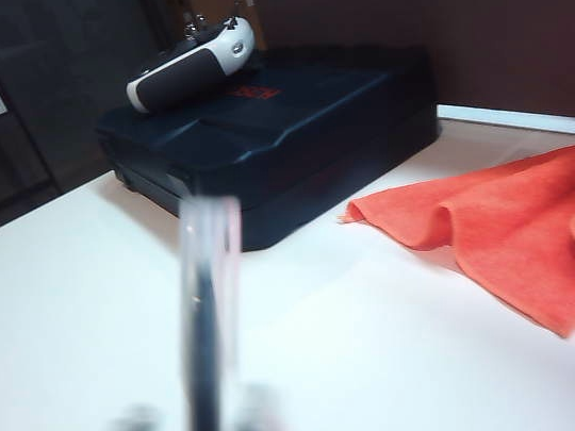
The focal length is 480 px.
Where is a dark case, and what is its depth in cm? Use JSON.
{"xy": [288, 121], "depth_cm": 42.6}
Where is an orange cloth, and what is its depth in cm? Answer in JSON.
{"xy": [500, 224], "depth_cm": 33.5}
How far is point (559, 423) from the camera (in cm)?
23.0
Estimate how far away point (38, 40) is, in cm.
245.3
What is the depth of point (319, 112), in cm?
42.3
